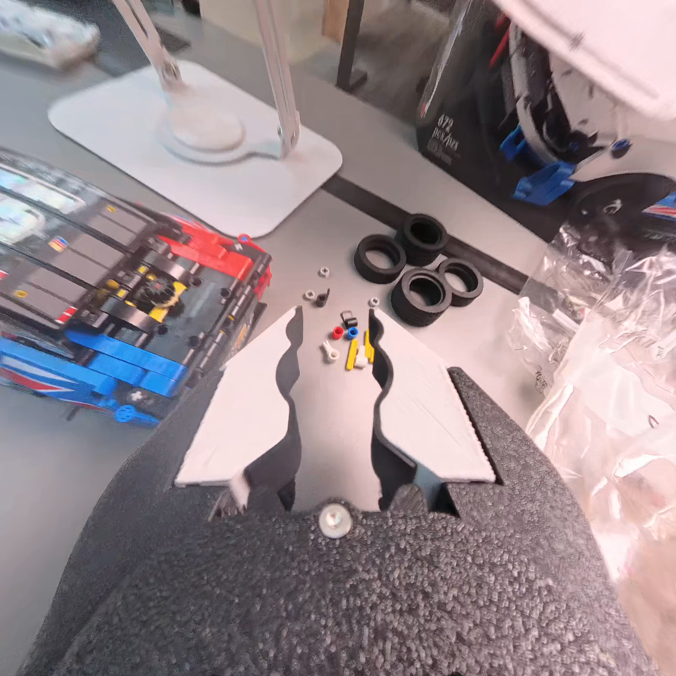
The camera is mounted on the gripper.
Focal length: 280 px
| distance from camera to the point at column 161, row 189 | 9.2 inches. |
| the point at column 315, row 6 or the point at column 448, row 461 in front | The point at column 448, row 461. |
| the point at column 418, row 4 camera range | 101.5 inches. |
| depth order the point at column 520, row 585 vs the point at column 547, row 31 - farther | The point at column 547, row 31. |
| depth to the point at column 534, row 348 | 8.9 inches. |
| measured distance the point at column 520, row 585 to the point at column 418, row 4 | 159.1 inches. |
